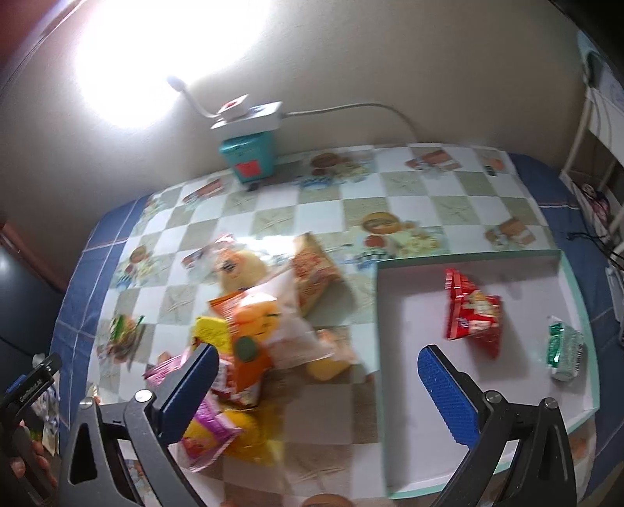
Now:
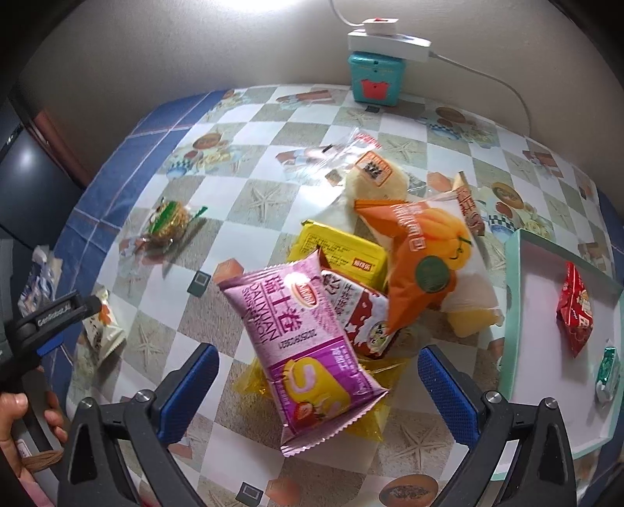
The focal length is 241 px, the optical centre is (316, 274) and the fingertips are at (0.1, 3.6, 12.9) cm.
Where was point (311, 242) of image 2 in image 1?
[201, 333]
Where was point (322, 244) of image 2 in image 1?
[209, 332]
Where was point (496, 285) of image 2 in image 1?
[365, 322]
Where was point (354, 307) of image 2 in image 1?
[225, 375]
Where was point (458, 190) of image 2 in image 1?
[296, 257]
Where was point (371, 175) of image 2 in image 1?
[228, 270]
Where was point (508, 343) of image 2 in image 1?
[378, 375]
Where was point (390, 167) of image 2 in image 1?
[243, 257]
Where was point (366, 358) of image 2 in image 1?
[244, 408]
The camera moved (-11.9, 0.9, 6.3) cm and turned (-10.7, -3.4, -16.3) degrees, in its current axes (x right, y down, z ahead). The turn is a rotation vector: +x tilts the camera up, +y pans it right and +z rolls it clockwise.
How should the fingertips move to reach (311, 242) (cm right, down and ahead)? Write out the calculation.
In image 1: (201, 333)
Lens distortion: too large to triangulate
Estimated depth ≈ 19.9 cm
Right of the camera = (x - centre x) · depth / focal length = (311 - 316) · 19.9 / 241 = -0.4 cm
Down from the camera = (y - centre y) · depth / focal length = (242 - 274) · 19.9 / 241 = -2.6 cm
From the fingertips = (right, down, depth) - fingertips = (-0.4, -2.6, 19.9) - (0.1, 3.6, 12.9) = (-0.5, -6.2, 7.0) cm
Is that point where the fingertips would close? no
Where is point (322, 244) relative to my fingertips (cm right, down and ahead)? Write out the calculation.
In image 1: (209, 332)
Lens distortion: too large to triangulate
Estimated depth ≈ 19.8 cm
Right of the camera = (x - centre x) · depth / focal length = (322 - 316) · 19.8 / 241 = 0.5 cm
Down from the camera = (y - centre y) · depth / focal length = (244 - 274) · 19.8 / 241 = -2.5 cm
From the fingertips = (right, down, depth) - fingertips = (0.5, -2.5, 19.8) - (0.1, 3.6, 12.9) = (0.4, -6.1, 6.9) cm
Is that point where the fingertips would close? no
